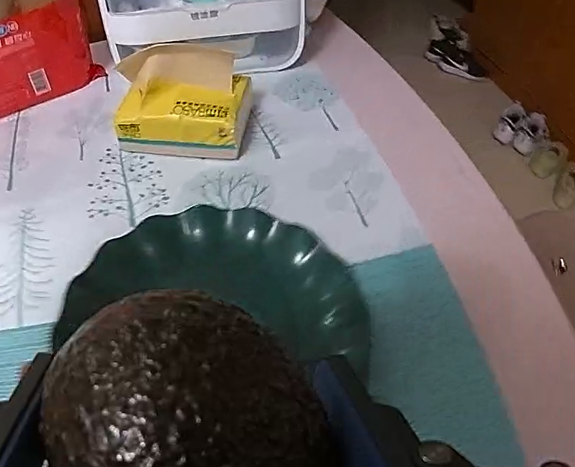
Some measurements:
| nearer item, point (425,8) vs point (282,100) | point (282,100) |
| nearer of point (72,248) and point (254,76) | point (72,248) |
| depth reading for point (167,263) (inches) | 14.8 |
| point (64,433) depth from viewpoint (inches) | 2.9 |
| depth of point (401,132) (inches) | 20.3 |
| straight-line distance point (254,76) to point (167,263) (inches) | 12.3 |
